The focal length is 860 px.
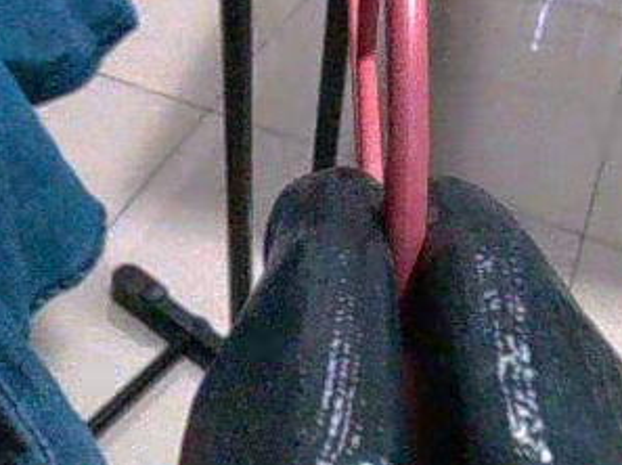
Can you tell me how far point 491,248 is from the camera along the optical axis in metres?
0.073

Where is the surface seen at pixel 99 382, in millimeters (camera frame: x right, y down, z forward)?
(-208, 145, 863)

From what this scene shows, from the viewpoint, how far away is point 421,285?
7.5cm

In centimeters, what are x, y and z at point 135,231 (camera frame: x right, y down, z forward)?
(-20.2, -0.3, 98.8)

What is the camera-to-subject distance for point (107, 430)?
2.726ft

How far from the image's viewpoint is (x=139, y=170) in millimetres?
1048

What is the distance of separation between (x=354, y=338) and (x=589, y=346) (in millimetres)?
18

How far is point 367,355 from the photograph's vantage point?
0.063 meters

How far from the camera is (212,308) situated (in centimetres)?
92.9

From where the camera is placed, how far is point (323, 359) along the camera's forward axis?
0.203ft

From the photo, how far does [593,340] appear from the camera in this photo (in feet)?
0.221

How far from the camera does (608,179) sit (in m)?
1.083

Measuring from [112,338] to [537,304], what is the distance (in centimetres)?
86.4

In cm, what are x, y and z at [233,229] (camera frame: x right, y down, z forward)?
(-6.3, -0.4, 70.1)
